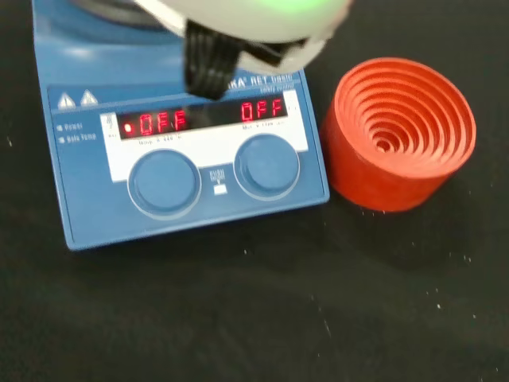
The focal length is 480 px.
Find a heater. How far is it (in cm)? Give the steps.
Pixel: (184, 159)
Opposite edges: (45, 127), (305, 80)
Size in the image = sqrt((305 - 45)**2 + (127 - 80)**2) = 264 px
Physical size ~ 15.9 cm
Distance = focal length * physical size / size in the image = 480 * 15.9 / 264 = 28.9 cm
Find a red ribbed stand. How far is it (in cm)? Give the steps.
Pixel: (402, 132)
Opposite edges: (369, 209), (426, 66)
Size in the image = sqrt((426 - 369)**2 + (209 - 66)**2) = 154 px
Physical size ~ 10.8 cm
Distance = focal length * physical size / size in the image = 480 * 10.8 / 154 = 33.7 cm
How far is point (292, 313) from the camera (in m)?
0.296
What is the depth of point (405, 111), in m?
0.349
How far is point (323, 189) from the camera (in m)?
0.306
